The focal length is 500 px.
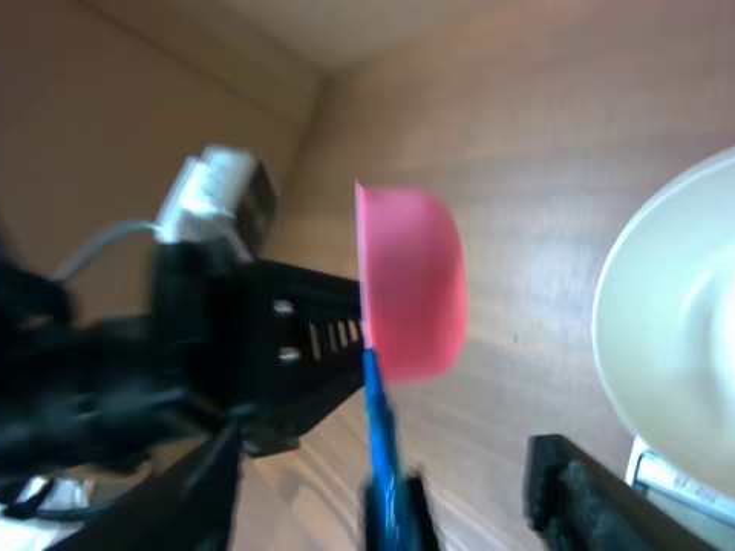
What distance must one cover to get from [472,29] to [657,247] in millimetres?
435

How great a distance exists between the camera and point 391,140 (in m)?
0.67

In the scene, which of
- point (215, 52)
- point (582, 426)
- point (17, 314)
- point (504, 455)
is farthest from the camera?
point (215, 52)

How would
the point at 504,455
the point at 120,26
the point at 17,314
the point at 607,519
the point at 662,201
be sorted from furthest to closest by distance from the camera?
1. the point at 120,26
2. the point at 504,455
3. the point at 662,201
4. the point at 17,314
5. the point at 607,519

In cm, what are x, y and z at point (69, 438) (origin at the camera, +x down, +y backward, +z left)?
(6.0, -18.7, 11.0)

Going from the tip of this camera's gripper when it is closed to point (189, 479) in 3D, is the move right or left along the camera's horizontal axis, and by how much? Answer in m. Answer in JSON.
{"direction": "left", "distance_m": 0.030}

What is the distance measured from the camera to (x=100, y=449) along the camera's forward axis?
0.19 meters

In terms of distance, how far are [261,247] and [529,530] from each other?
0.29 metres

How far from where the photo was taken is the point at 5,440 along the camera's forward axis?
0.611 feet

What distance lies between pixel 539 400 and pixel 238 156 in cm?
29.6

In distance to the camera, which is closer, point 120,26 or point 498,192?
point 498,192

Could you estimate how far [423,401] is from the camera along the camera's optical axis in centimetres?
49.0

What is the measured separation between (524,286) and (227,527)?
385 mm

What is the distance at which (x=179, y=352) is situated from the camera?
17.1 centimetres

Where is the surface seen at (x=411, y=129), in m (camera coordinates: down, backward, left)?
(-0.189, -0.638, -0.057)

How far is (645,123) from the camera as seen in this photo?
386mm

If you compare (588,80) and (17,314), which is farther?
(588,80)

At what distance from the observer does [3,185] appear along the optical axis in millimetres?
677

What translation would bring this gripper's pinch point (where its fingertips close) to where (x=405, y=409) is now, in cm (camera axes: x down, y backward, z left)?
(10.2, -41.3, -3.5)

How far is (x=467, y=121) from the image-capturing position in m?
0.56

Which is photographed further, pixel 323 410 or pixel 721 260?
pixel 721 260

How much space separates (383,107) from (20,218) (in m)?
0.52

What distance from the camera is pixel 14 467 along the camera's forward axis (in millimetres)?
190

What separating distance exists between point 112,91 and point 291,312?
679 mm

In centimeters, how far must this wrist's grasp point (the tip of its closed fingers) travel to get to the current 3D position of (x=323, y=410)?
11.4

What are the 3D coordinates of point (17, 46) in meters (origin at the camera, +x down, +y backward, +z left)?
(-0.301, -0.669, 0.458)

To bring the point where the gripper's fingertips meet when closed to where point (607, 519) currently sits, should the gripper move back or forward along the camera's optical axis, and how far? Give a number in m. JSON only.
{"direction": "back", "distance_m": 0.030}
